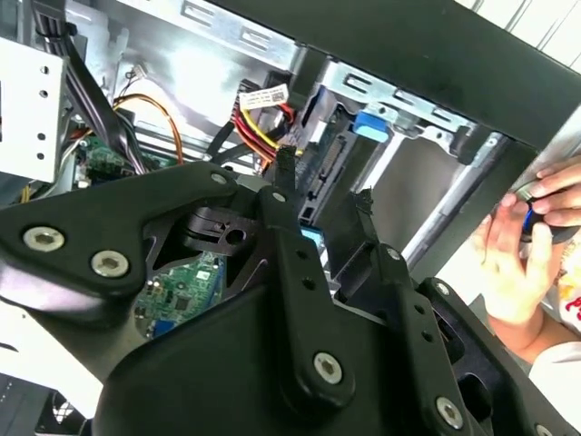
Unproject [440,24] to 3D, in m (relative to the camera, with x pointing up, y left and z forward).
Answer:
(0.075, -0.059, 0.139)

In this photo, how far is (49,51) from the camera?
0.160 m

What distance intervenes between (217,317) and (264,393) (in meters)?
0.017

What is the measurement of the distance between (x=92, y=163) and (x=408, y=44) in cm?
28.6

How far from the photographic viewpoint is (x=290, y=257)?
0.282ft

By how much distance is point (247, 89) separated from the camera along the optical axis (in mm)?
186

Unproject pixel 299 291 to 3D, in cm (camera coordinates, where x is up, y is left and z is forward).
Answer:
(-1.6, -0.2, 7.7)

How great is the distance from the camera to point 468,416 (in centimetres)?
6.9

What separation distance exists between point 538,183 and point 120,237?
0.447 m

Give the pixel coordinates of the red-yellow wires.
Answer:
(254, 128)

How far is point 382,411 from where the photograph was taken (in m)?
0.068

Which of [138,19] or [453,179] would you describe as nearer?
[453,179]

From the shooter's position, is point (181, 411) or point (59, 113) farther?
point (59, 113)

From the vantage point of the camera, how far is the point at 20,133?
0.511 ft

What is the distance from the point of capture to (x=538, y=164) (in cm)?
39.7

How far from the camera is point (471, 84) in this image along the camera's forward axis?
0.508 feet

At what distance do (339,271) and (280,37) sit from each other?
0.303 feet
